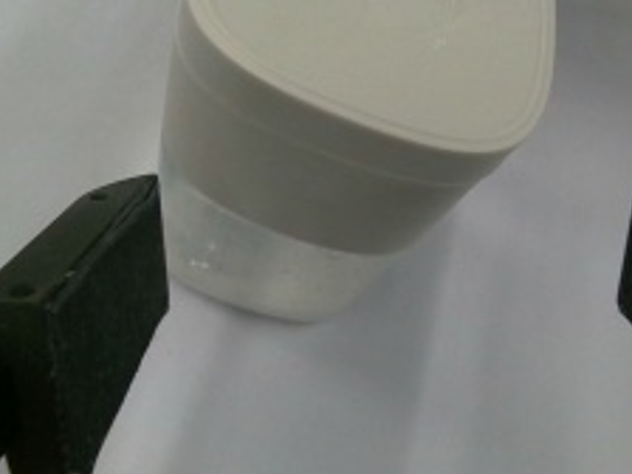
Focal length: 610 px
What's the straight distance from pixel x=193, y=260 over to pixel x=258, y=407? In cm, please.
Answer:
They're about 5.0 cm apart.
Can you tell how far pixel x=74, y=74 is from the camera? In cm, please.
Answer:
The camera is 22.0 cm from pixel x=74, y=74.
depth from camera for pixel x=387, y=337
In cm, please.
Answer:
Looks like 21.2 cm.
am i right that pixel x=466, y=148 is further from camera than pixel x=38, y=167
Answer:
No.
Is the distance from the camera to pixel x=509, y=410 smaller than the distance from the camera to pixel x=193, y=260?
Answer:
No.
Distance of pixel x=258, y=407 from the lens? In cm, please.
Answer:
19.2 cm, roughly.
Next, the distance between pixel x=74, y=74 and pixel x=387, y=337. In cm, please.
Answer:
I get 14.6 cm.
